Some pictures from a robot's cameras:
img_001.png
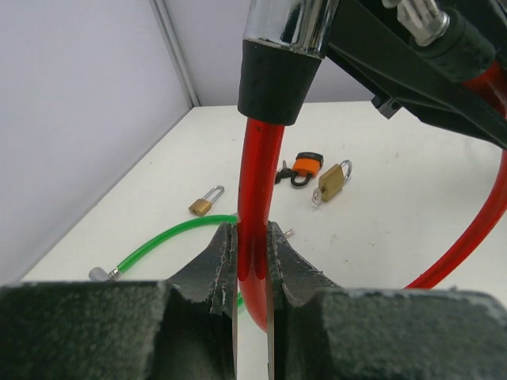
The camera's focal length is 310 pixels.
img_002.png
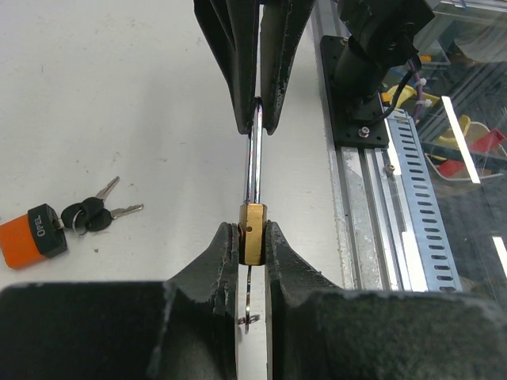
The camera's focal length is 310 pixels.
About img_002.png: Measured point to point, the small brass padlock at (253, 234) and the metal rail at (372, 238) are 23.6 cm apart.
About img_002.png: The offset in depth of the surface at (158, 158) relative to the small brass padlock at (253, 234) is 20.1 cm.
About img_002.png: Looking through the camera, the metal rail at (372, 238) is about 32.9 cm away.
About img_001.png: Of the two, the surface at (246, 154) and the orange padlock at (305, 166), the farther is the orange padlock at (305, 166).
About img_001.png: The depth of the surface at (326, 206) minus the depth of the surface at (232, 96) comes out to -38.9 cm.
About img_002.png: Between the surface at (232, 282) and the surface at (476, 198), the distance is 39.7 cm.
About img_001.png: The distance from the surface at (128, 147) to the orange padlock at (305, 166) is 42.4 cm.
